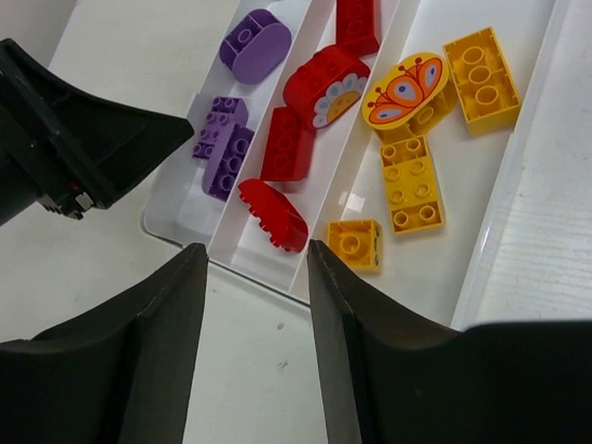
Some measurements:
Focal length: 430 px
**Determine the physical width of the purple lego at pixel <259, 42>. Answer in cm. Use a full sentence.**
The breadth of the purple lego at pixel <259, 42> is about 6 centimetres.

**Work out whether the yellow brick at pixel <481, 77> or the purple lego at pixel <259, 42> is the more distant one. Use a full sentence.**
Given the yellow brick at pixel <481, 77> and the purple lego at pixel <259, 42>, the farther one from the lens is the purple lego.

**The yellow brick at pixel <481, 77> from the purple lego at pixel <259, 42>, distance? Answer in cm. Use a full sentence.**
As the crow flies, the yellow brick at pixel <481, 77> to the purple lego at pixel <259, 42> is 18 centimetres.

